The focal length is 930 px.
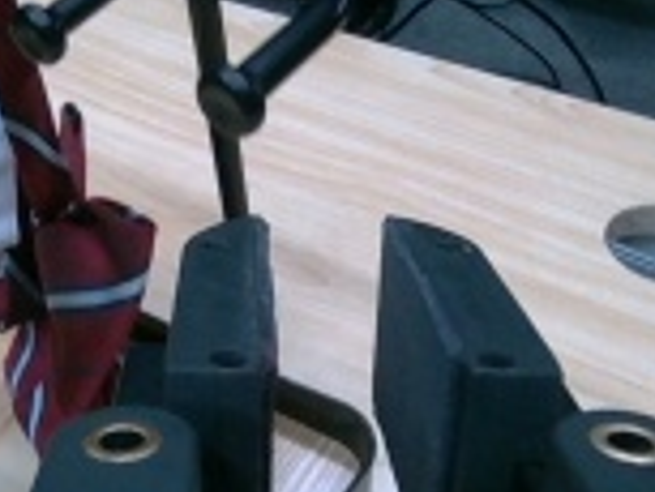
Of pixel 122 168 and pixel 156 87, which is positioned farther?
pixel 156 87

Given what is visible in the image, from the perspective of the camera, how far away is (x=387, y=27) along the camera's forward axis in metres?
1.81

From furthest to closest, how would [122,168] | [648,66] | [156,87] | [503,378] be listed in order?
[648,66]
[156,87]
[122,168]
[503,378]

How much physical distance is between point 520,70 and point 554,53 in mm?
91

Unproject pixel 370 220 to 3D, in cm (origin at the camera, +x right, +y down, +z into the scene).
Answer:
(1.8, -1.1, 41.9)

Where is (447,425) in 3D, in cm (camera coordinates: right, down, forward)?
(1.0, 1.5, 7.9)

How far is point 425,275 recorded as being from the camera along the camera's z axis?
9.4 centimetres

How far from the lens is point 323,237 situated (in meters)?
0.41

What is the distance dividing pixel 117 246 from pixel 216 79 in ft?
0.26

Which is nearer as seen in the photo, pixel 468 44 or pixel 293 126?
pixel 293 126

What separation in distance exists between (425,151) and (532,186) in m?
0.05

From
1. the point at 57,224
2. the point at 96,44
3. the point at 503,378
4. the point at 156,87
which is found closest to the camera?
the point at 503,378

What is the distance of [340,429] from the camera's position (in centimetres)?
31.2

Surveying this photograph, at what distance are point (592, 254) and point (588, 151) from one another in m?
0.07

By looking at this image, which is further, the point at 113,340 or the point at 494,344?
the point at 113,340

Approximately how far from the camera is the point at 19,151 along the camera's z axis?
242 millimetres

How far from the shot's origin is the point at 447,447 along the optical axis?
80 mm

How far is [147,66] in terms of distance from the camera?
516mm

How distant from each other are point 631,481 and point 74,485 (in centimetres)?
3.9

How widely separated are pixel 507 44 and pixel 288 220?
1.44m

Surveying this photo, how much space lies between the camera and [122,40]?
0.54m

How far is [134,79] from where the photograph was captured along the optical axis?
50.7cm

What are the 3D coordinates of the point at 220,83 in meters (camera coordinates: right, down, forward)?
(-0.018, -0.027, 0.157)
